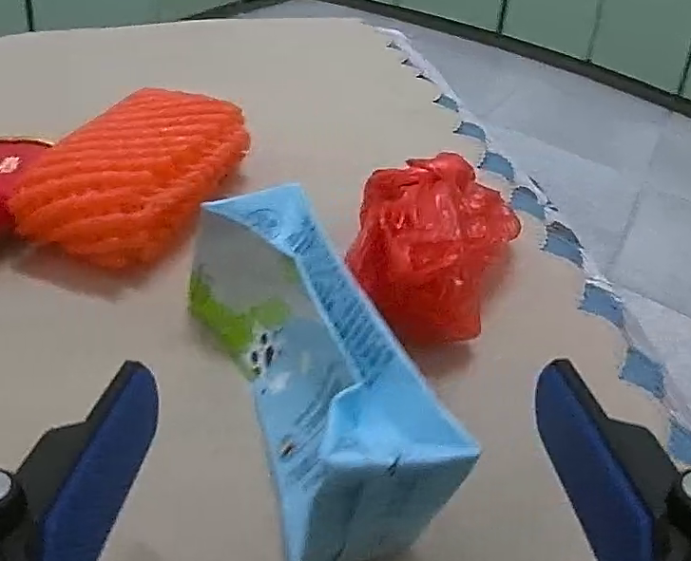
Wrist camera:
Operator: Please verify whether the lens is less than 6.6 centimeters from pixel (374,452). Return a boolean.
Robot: False
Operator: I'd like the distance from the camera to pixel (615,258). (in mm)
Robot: 1116 millimeters
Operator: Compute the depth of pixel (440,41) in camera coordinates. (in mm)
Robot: 2050 millimeters
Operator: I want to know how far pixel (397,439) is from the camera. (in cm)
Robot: 12.5 centimeters
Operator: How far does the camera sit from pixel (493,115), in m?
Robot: 1.581 meters
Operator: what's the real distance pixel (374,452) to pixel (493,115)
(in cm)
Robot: 159.9 centimeters
